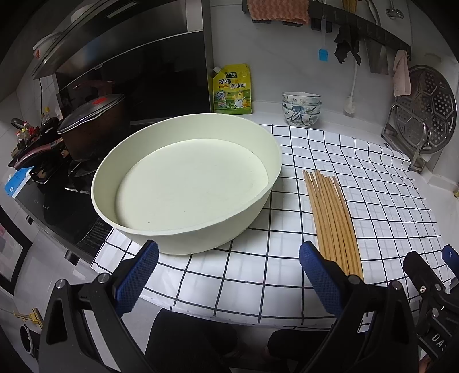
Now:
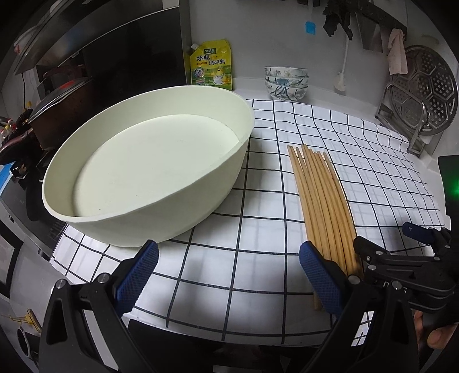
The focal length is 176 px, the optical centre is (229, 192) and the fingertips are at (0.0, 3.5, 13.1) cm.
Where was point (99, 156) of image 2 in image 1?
[137, 172]
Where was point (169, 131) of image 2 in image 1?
[202, 156]
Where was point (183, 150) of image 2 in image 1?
[218, 174]
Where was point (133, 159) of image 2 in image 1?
[174, 179]
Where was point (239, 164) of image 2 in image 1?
[269, 192]
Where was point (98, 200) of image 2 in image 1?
[145, 214]
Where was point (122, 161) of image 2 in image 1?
[163, 180]
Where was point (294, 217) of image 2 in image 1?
[309, 231]
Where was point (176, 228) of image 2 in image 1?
[220, 240]
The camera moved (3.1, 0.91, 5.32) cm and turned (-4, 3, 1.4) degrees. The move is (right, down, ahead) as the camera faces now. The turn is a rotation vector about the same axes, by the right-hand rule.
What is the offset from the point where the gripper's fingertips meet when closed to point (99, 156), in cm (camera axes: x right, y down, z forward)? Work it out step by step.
Same point in image 1: (137, 172)
Lens distortion: too large to triangulate
Depth by eye ≈ 23.7 cm
Right of the camera ≈ -22.4 cm
Down from the camera ≈ -6.2 cm
From the fingertips = (right, down, depth) - fingertips = (-22.4, -6.2, 23.7) - (0.0, 3.5, 13.1) = (-22.4, -9.7, 10.6) cm
Between the fingers? no
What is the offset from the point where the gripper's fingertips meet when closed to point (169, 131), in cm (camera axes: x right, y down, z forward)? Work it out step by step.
Same point in image 1: (202, 156)
Lens distortion: too large to triangulate
Depth by eye ≈ 26.8 cm
Right of the camera ≈ -9.9 cm
Down from the camera ≈ -10.1 cm
From the fingertips = (right, down, depth) - fingertips = (-9.9, -10.1, 26.8) - (0.0, 3.5, 13.1) = (-9.9, -13.6, 13.7) cm
Between the fingers? no
